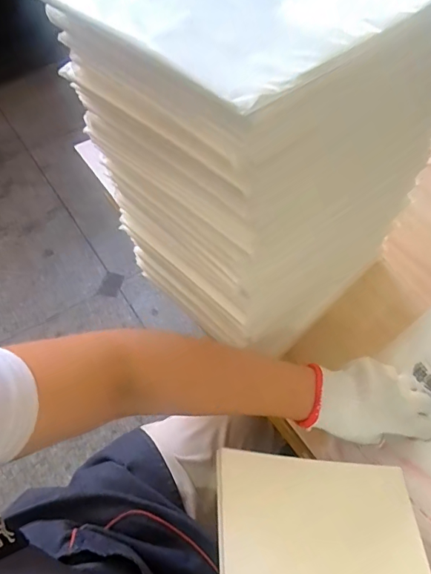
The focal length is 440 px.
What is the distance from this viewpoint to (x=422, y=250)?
0.606 metres

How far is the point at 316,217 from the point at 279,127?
122mm

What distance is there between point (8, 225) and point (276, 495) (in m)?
1.701

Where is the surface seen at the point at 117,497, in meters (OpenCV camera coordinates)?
(-0.115, 0.248, 0.505)

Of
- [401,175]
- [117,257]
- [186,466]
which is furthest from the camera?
[117,257]

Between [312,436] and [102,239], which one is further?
[102,239]

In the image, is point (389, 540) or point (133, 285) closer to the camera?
point (389, 540)

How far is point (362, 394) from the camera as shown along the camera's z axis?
42.8 centimetres

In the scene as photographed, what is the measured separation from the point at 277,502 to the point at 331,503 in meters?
0.050

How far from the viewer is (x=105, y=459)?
56.1 cm

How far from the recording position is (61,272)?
5.523ft

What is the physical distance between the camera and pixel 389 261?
24.40 inches

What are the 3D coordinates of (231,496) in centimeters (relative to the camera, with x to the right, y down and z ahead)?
(1.5, 19.2, 39.2)

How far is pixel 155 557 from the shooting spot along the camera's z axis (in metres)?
0.475

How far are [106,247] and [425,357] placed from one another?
4.425 ft

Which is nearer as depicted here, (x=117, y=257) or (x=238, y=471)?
(x=238, y=471)

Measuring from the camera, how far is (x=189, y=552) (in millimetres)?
480

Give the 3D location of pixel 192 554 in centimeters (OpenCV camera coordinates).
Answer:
(-2.6, 30.2, 48.0)

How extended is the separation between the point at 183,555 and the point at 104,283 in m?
1.341

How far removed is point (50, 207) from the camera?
183.5 cm

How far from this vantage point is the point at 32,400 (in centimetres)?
26.3

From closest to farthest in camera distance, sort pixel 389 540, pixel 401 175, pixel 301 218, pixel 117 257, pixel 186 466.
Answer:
pixel 301 218 < pixel 389 540 < pixel 401 175 < pixel 186 466 < pixel 117 257

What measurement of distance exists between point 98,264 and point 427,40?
4.927ft
